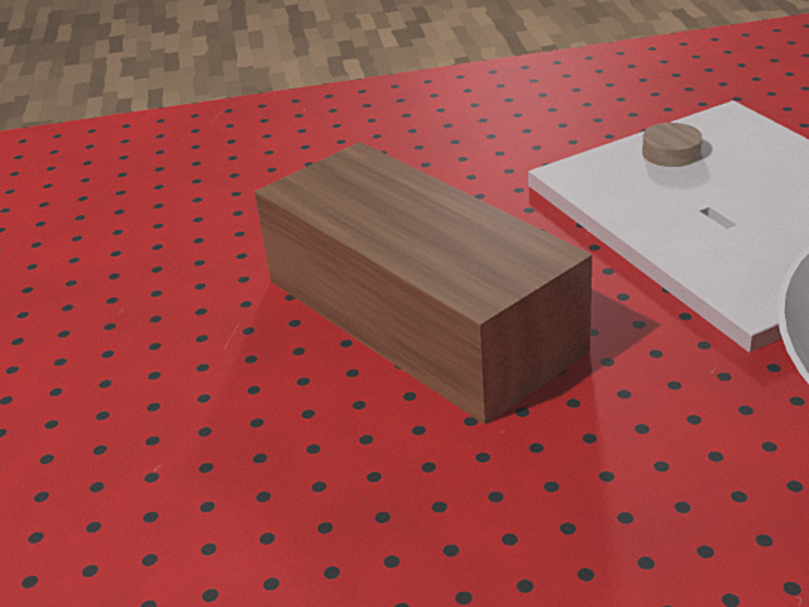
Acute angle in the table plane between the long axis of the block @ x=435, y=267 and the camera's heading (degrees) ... 38
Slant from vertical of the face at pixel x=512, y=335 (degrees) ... 0
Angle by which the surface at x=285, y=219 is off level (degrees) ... 89
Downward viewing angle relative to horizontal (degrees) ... 36
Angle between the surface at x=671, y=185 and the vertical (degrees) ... 90
